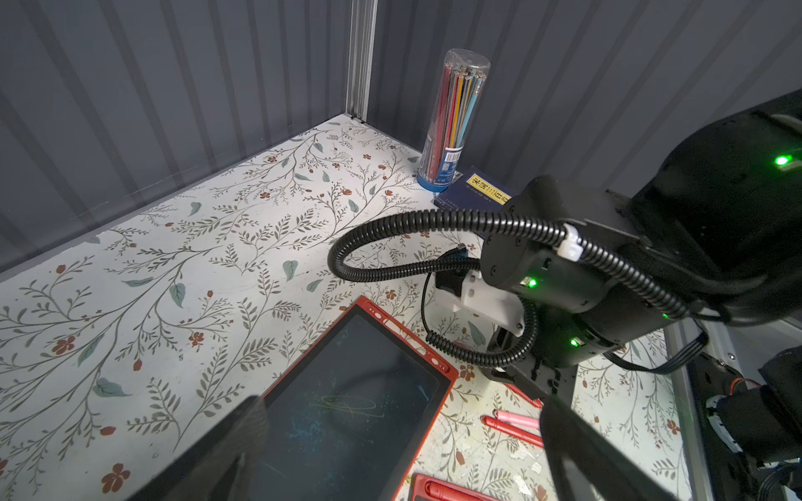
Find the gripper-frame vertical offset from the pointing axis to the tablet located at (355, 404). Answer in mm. Down: 162 mm
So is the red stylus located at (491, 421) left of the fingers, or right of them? Right
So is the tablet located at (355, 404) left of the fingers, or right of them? Left
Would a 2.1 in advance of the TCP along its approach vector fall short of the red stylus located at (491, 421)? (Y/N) Y
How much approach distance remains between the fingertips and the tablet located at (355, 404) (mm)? 119 mm
